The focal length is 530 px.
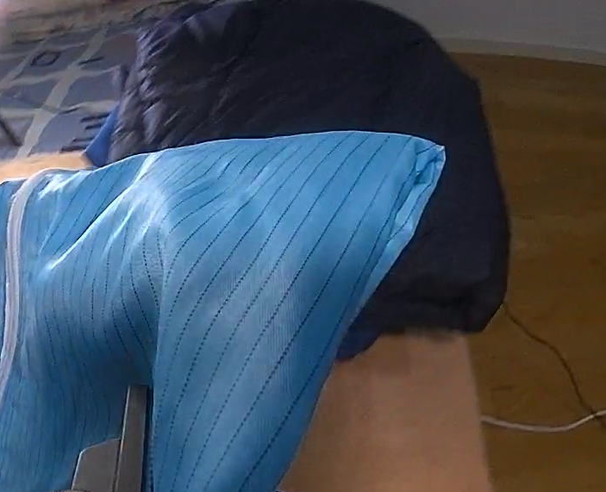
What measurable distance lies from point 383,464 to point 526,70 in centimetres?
164.5

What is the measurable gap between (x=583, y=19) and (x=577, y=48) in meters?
0.134

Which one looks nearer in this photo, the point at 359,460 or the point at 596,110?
the point at 359,460

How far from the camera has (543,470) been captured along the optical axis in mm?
680

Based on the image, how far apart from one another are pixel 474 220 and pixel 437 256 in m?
0.046

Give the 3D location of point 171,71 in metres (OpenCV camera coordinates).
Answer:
(-0.106, -0.150, 0.426)

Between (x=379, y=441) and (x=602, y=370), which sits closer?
(x=379, y=441)

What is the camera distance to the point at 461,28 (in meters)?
1.736

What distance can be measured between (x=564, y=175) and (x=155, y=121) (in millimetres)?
1110

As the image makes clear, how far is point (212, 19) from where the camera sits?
464 mm

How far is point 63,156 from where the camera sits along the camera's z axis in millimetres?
666

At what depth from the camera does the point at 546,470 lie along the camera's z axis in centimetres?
67.9

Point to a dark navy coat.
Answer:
[321, 108]

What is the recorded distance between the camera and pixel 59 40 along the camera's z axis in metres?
1.037

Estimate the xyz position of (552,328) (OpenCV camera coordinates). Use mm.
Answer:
(453, 138, 865)

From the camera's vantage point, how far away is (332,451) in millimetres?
364

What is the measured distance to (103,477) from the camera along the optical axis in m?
0.080
